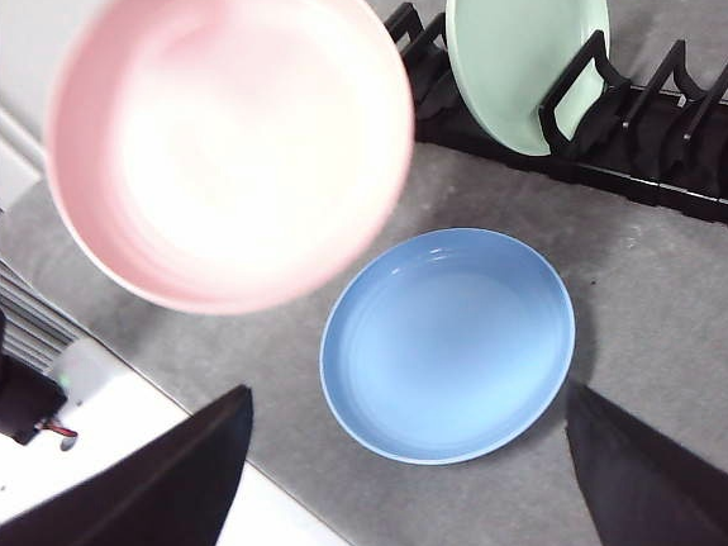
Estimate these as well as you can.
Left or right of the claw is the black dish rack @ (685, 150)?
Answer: Right
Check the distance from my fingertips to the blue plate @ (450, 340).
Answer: 12.9 inches
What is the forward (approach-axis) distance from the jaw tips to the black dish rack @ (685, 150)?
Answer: 12.0 inches
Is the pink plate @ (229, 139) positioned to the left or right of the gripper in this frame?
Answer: Left
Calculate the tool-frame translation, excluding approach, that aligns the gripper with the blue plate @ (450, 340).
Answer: Right: 1.3 inches and down: 5.7 inches
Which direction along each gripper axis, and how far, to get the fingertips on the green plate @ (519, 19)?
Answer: Right: 3.7 inches, up: 3.6 inches and forward: 16.7 inches
